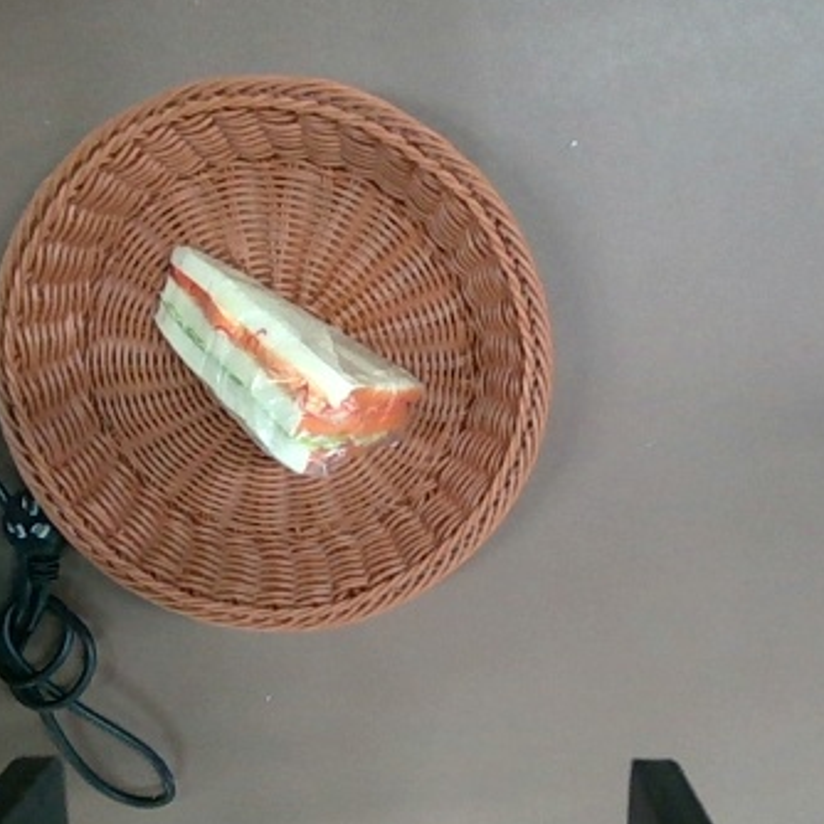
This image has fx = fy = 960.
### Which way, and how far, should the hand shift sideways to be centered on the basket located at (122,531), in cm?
left 16

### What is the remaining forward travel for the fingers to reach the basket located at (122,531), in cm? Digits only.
37

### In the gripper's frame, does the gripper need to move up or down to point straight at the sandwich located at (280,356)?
up

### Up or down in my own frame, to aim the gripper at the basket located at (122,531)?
down

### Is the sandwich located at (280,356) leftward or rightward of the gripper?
left

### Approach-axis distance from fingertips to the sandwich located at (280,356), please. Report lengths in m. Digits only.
0.30

